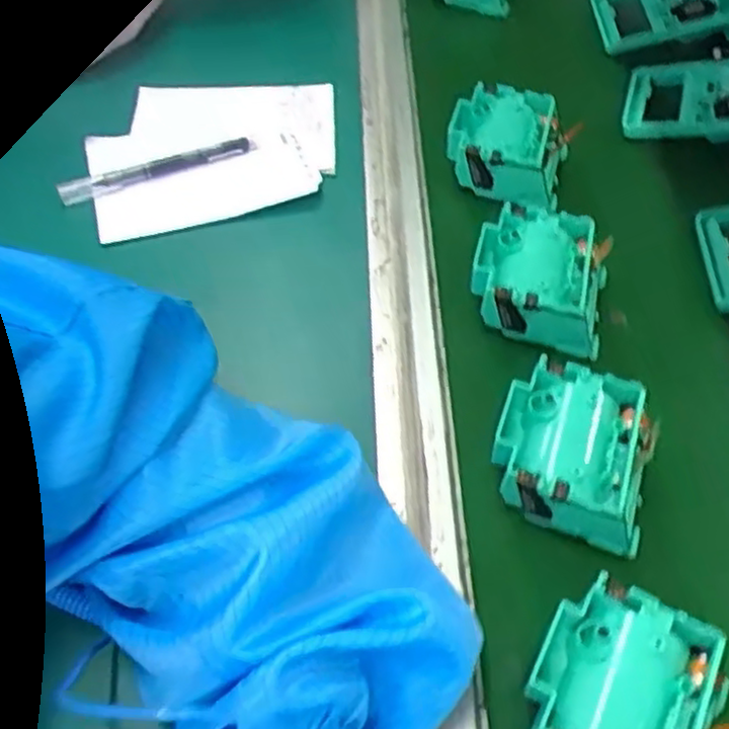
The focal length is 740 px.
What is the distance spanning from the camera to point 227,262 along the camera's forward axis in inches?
20.20

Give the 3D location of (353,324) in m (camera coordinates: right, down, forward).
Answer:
(-0.008, -0.028, 0.528)

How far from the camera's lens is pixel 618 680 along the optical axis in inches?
11.57

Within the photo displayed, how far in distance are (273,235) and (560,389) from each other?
0.746ft

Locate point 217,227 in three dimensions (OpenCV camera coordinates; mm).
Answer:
(-99, -92, 498)

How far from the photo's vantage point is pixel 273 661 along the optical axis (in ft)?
0.830

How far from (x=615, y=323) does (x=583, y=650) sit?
215mm

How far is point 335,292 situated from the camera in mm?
515

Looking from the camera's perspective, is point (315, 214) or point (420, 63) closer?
point (315, 214)

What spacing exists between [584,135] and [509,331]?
0.714ft

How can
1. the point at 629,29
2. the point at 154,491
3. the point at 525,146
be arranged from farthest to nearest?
the point at 629,29 > the point at 525,146 > the point at 154,491

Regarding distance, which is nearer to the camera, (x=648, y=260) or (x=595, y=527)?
(x=595, y=527)

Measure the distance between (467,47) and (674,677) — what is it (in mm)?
624

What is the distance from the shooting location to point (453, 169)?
0.501m

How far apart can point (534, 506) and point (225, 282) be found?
277 mm

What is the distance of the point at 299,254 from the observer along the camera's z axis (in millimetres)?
507

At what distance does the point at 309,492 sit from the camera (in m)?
0.309

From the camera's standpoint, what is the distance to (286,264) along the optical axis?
0.508 metres

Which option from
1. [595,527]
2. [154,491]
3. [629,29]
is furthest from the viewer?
[629,29]

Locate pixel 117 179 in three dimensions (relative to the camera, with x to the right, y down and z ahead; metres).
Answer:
(-0.173, -0.130, 0.521)

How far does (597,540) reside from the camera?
359mm

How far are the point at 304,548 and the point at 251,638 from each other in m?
0.044
